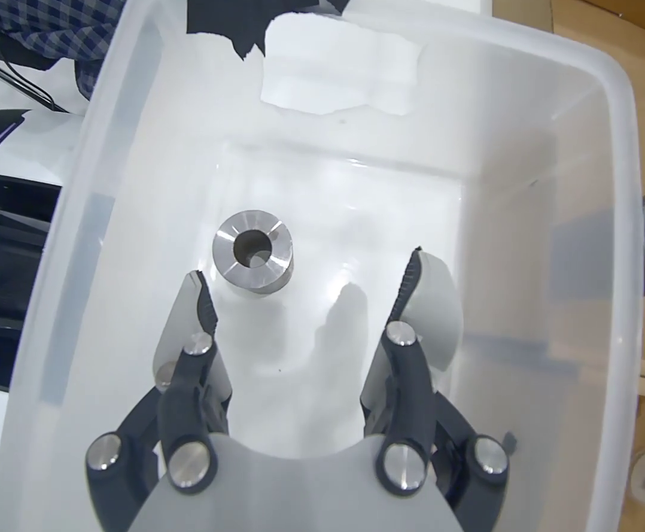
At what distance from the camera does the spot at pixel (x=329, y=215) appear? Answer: Around 19.4 cm.
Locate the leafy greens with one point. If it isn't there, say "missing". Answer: missing
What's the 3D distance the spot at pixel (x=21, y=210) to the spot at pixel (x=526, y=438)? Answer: Around 76.4 cm.
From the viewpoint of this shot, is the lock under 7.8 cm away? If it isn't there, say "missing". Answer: missing
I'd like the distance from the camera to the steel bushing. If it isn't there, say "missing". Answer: Around 14.2 cm.
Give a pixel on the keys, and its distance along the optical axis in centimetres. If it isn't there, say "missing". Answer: missing
